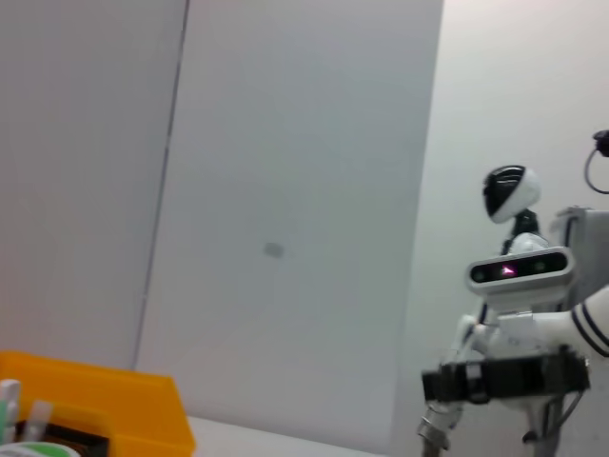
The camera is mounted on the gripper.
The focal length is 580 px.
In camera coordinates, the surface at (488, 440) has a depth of 2.46m.
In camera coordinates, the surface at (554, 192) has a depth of 2.46m.
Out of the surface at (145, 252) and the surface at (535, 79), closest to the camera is the surface at (145, 252).
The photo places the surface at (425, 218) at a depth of 2.58m.
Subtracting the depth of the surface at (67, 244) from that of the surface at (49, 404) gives -0.26m.
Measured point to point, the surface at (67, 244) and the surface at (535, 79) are 2.34m apart.
